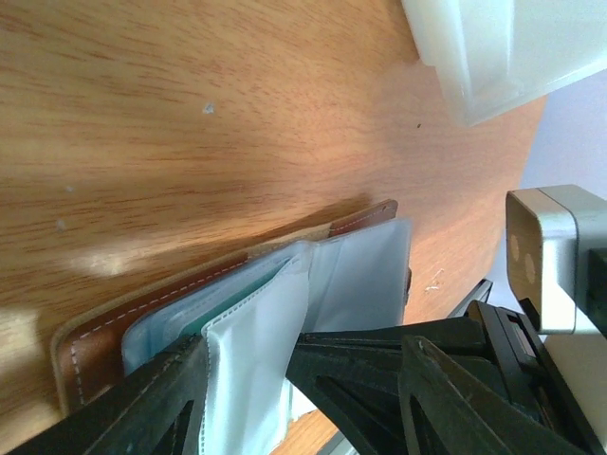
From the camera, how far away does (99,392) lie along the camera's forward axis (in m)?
0.089

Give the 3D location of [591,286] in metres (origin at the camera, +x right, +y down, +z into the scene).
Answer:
(0.083, 0.018, 0.105)

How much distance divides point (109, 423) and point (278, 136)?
89 millimetres

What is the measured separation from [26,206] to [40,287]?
18 millimetres

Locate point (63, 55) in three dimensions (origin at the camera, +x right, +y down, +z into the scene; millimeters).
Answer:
(-44, -31, 67)

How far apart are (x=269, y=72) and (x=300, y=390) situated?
12.1 centimetres

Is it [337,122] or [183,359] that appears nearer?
[183,359]

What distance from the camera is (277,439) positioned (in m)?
0.159

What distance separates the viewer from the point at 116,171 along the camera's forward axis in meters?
0.082

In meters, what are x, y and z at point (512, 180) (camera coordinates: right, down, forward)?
(0.311, -0.065, 0.539)

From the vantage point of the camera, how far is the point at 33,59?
6.4 centimetres

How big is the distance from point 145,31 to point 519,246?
13.3 cm

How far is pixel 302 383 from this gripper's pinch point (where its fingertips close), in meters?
0.063

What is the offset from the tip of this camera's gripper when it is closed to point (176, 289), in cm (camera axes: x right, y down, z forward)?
(-3.4, -1.6, 0.6)

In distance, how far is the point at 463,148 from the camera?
290 millimetres

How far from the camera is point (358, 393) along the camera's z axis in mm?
155

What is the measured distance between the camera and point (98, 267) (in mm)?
85

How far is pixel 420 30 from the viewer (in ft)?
0.516

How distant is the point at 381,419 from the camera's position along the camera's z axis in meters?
0.153

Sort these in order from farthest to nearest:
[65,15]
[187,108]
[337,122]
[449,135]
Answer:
[449,135], [337,122], [187,108], [65,15]

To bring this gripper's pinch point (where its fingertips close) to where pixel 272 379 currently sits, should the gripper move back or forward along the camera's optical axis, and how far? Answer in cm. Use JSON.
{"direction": "forward", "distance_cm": 4.1}

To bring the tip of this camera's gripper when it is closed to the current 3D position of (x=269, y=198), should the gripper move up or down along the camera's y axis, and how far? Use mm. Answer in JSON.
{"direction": "up", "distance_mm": 43}

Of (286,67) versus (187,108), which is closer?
(187,108)

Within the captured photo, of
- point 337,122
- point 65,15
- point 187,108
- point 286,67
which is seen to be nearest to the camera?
point 65,15

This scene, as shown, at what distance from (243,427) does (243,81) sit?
0.357 feet

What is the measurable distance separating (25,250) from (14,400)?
1.35 inches

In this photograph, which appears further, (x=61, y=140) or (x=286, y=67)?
(x=286, y=67)
